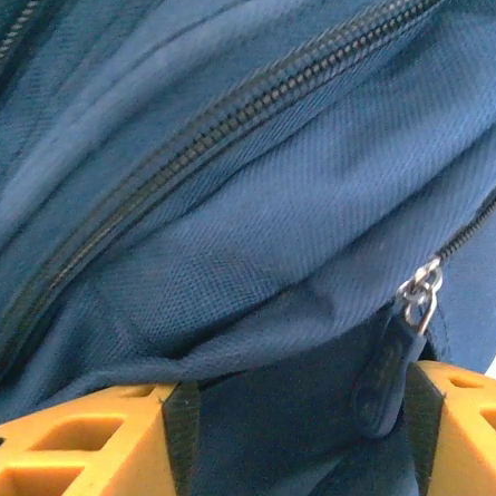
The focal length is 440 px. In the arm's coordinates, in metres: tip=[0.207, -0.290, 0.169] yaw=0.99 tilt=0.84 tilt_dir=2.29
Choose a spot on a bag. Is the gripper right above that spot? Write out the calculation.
Bag: at (205, 161)
Going straight down, the gripper lands at: (297, 390)
Offset right in the image ≈ -0.026 m
Offset up in the image ≈ 0.037 m
Image right, in the arm's axes = (cos(yaw), sin(yaw)) = (cos(0.99), sin(0.99)) = (0.549, 0.836)
Image up, in the arm's axes = (-sin(yaw), cos(yaw)) = (-0.836, 0.549)
Move = offset right × image right + offset up × image up = -0.026 × (0.549, 0.836) + 0.037 × (-0.836, 0.549) = (-0.045, -0.001) m
Target = tip + move = (0.207, -0.290) + (-0.045, -0.001) = (0.162, -0.291) m
Distance to move = √((-0.045)² + (-0.001)²) = 0.045 m
Lined up (within 0.02 m)? 0.045 ≥ 0.02, so no
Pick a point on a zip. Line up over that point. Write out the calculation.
Zip: at (349, 44)
Going straight down, the gripper lands at: (297, 390)
Offset right in the image ≈ -0.007 m, after correcting for the viewing angle (in raw pixels, the point is right of the landing spot)
Offset up in the image ≈ 0.052 m
Image right, in the arm's axes = (cos(yaw), sin(yaw)) = (cos(0.99), sin(0.99)) = (0.549, 0.836)
Image up, in the arm's axes = (-sin(yaw), cos(yaw)) = (-0.836, 0.549)
Move = offset right × image right + offset up × image up = -0.007 × (0.549, 0.836) + 0.052 × (-0.836, 0.549) = (-0.047, 0.023) m
Target = tip + move = (0.207, -0.290) + (-0.047, 0.023) = (0.160, -0.267) m
Distance to move = √((-0.047)² + 0.023²) = 0.052 m
Lined up before the move (within 0.02 m)? 0.052 ≥ 0.02, so no
